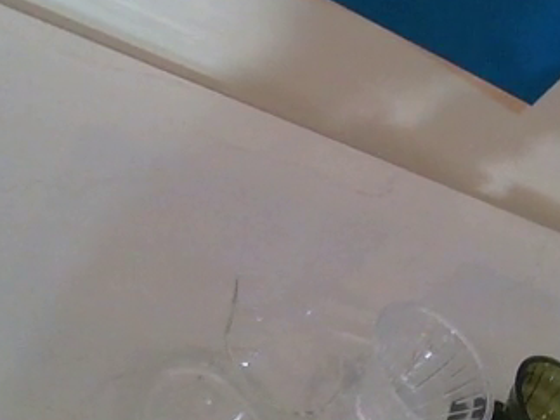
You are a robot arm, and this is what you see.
(1) The point at (167, 105) closer than 120 cm to the lens? (yes/no)
Solution: Yes
(2) The point at (325, 131) closer than 200 cm to the lens? (yes/no)
Solution: Yes
(3) The point at (238, 63) closer than 40 cm to the lens? (yes/no)
Solution: No
(4) The point at (302, 111) closer than 200 cm to the lens? (yes/no)
Solution: Yes
